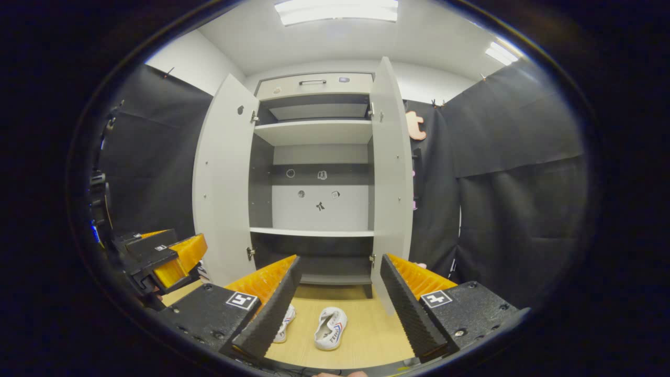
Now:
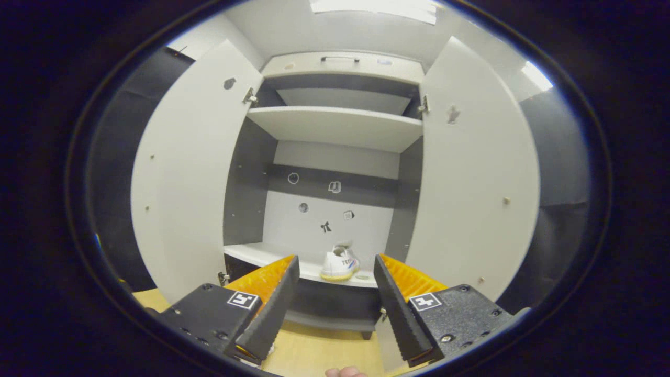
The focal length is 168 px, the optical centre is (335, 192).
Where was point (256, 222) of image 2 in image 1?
[266, 210]
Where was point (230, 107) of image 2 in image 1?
[243, 127]
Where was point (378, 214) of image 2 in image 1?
[357, 191]
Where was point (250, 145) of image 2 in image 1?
[257, 153]
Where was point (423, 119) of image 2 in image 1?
[372, 123]
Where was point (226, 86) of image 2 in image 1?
[239, 112]
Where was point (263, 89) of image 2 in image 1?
[260, 110]
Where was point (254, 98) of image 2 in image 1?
[257, 118]
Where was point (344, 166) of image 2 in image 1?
[326, 159]
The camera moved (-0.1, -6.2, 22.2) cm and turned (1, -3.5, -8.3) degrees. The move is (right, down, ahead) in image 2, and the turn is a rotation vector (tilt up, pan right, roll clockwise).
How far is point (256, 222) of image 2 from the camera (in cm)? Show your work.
Match in image 1: (266, 210)
Lens distortion: too large to triangulate
Depth by eye ~ 54.9 cm
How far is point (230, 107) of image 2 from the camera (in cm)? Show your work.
Match in image 1: (243, 127)
Lens distortion: too large to triangulate
Depth by eye ~ 31.0 cm
